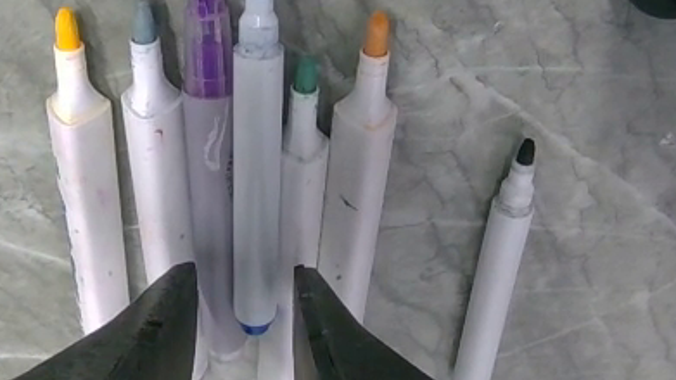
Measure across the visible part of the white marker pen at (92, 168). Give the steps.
Real size ≈ 1.2 cm
Endpoints: (57, 173), (115, 165)
Size in the image = sqrt((115 - 57)^2 + (173 - 165)^2) = 59 px
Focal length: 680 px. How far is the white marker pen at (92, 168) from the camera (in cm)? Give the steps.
Depth = focal length * real size / size in the image = 680 * 1.2 / 59 = 13.8 cm
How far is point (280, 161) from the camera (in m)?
0.136
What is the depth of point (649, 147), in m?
0.144
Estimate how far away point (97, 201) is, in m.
0.143
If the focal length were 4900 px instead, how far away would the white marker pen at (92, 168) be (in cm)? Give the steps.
Depth = focal length * real size / size in the image = 4900 * 1.2 / 59 = 99.7 cm
